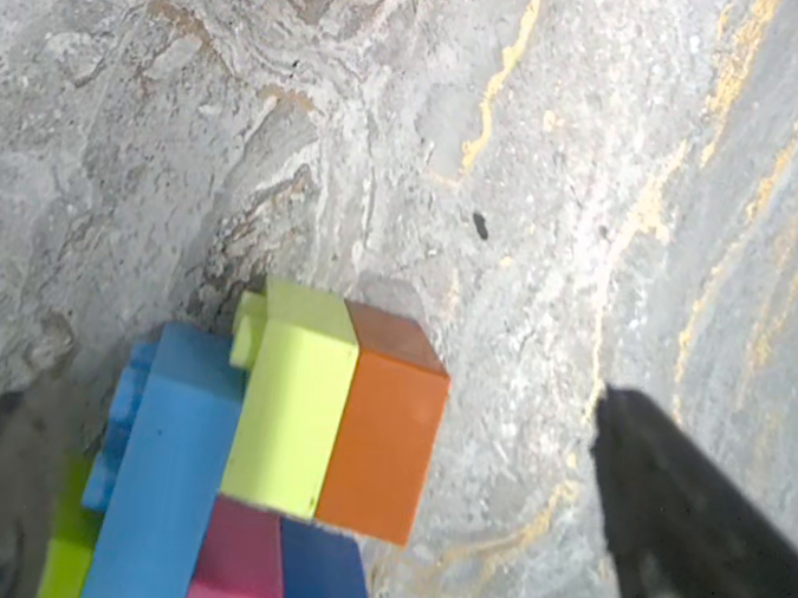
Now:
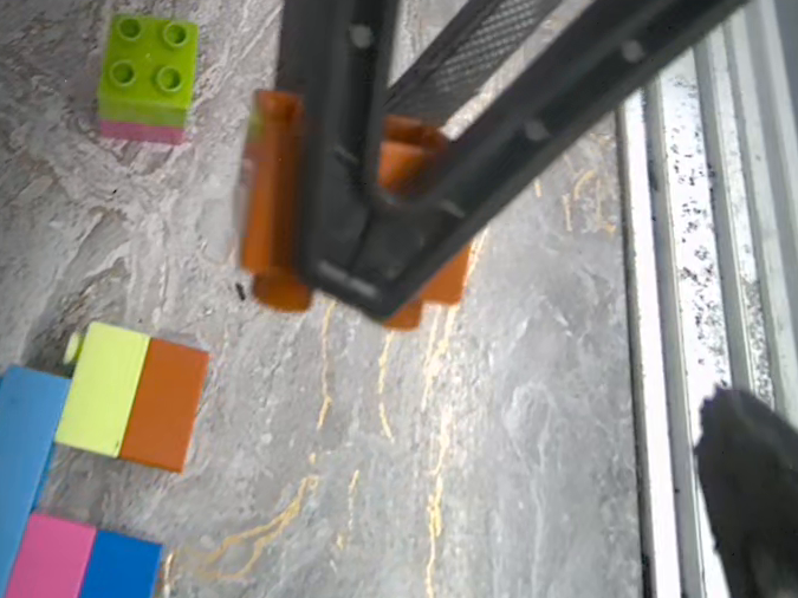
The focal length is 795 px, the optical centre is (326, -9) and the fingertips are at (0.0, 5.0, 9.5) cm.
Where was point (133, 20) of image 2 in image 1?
out of view
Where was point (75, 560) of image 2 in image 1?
out of view
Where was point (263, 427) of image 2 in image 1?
[504, 414]
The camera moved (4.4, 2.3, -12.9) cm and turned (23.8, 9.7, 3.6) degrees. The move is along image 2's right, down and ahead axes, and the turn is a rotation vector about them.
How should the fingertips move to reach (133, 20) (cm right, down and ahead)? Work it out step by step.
Match in image 1: out of view, so can't triangulate
Estimated depth ≈ 27.8 cm
Right of the camera = (x − centre x) × depth ÷ focal length = (133 − 326) × 27.8 ÷ 795 = -6.7 cm
Down from the camera = (y − centre y) × depth ÷ focal length = (20 − (-9)) × 27.8 ÷ 795 = 1.0 cm
From the fingertips = (right, down, depth) − fingertips = (-6.7, 1.0, 27.8) − (0.0, 5.0, 9.5) = (-6.7, -4.0, 18.3) cm
Is that point where the fingertips would close? no
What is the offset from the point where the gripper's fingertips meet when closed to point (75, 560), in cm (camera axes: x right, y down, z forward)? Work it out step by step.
Match in image 1: out of view, so can't triangulate
Estimated depth ≈ 21.5 cm
Right of the camera ≈ -6.8 cm
Down from the camera ≈ 14.5 cm
From the fingertips = (right, down, depth) − fingertips = (-6.8, 14.5, 21.5) − (0.0, 5.0, 9.5) = (-6.8, 9.5, 12.0) cm
Is that point where the fingertips would close? no
